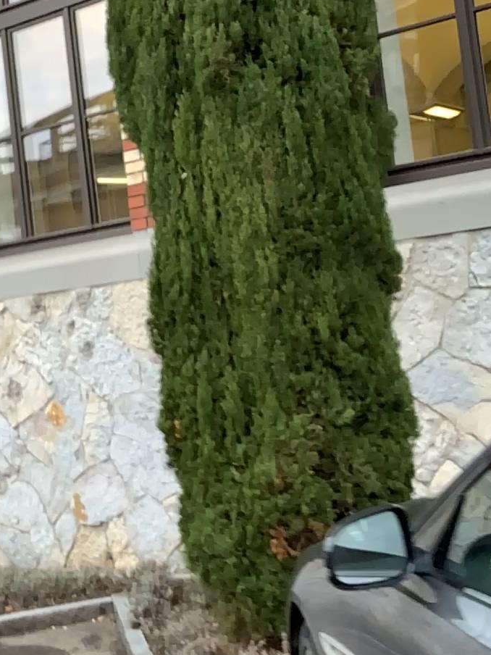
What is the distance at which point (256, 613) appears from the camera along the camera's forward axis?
4614 millimetres

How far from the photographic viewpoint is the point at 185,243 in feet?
15.1

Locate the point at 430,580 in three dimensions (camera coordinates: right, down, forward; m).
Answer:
(0.35, 0.48, 2.32)

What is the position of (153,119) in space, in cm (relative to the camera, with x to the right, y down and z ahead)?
(-37, -84, 460)

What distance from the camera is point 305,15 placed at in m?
4.45

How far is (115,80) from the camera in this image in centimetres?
467

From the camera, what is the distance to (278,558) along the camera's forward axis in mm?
4508

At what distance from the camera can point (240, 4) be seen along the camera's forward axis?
4402 mm

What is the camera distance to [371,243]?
446 centimetres

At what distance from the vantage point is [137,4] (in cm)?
458

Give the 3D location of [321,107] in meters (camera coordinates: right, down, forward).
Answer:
(0.29, -0.84, 4.42)

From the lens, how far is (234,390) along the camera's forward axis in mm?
4511
